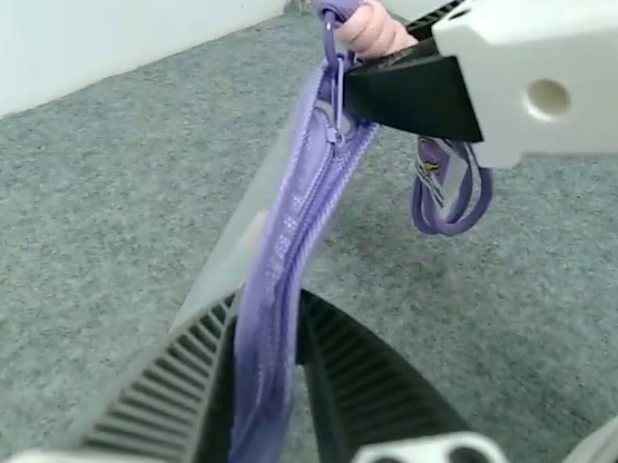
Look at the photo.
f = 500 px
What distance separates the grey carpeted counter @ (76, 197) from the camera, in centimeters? I'd estimate 38.6 centimeters.
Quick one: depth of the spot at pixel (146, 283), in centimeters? Roughly 33.8 centimeters from the viewpoint.
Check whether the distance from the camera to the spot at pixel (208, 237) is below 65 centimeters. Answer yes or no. yes
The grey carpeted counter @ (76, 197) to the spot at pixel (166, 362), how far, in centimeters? It's about 32.8 centimeters.
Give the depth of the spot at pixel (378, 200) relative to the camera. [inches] Roughly 16.3 inches from the viewpoint.
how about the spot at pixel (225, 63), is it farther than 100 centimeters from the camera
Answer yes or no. no
